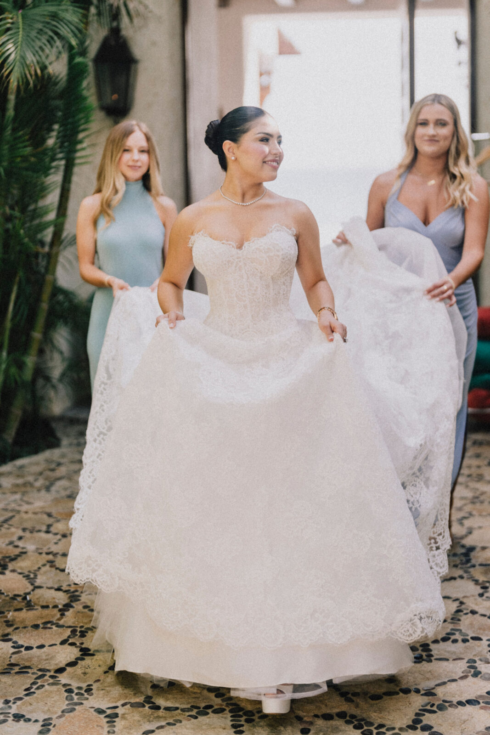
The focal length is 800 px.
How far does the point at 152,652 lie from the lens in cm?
242

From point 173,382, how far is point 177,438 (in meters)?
0.18

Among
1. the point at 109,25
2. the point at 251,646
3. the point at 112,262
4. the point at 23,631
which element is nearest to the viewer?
the point at 251,646

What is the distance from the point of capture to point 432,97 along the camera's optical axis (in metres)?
3.61

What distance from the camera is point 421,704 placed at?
2438 mm

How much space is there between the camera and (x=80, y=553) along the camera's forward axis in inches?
98.7

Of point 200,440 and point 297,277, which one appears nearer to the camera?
point 200,440

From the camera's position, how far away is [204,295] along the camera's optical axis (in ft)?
11.2

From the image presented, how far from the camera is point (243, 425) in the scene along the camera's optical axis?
2.36 meters

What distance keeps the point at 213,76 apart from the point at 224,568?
5.65 metres

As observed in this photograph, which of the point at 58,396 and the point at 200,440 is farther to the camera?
the point at 58,396

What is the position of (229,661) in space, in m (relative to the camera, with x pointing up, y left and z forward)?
(-0.84, 0.04, 2.29)

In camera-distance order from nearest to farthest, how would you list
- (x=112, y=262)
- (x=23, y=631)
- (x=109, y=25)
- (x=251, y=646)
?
(x=251, y=646)
(x=23, y=631)
(x=112, y=262)
(x=109, y=25)

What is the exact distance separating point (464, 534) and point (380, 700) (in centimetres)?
170

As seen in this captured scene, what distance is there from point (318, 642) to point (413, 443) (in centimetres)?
84

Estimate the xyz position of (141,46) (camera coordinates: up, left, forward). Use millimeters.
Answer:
(2727, 882, 6797)

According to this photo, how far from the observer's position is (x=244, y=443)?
2.35 m

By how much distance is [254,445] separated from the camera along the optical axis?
2.35m

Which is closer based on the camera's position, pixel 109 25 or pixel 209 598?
pixel 209 598

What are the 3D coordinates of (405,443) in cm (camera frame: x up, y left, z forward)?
(-27, -56, 278)

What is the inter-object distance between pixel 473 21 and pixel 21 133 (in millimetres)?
4020

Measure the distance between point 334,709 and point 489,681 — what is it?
53 centimetres

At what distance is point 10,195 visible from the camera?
18.0 ft
